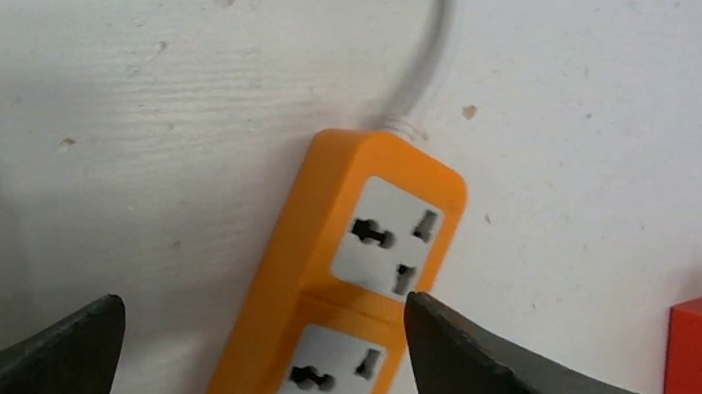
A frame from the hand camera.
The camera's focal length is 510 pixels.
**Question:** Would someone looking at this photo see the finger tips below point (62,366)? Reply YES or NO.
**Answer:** NO.

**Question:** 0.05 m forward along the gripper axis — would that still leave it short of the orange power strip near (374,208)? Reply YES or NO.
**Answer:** NO.

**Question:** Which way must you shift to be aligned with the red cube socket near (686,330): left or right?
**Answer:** right

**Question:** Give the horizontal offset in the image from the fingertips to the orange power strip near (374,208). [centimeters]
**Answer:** right 3.3

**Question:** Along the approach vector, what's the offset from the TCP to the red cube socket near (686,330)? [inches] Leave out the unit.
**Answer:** 2.2

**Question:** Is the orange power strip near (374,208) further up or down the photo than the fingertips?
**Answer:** Up.

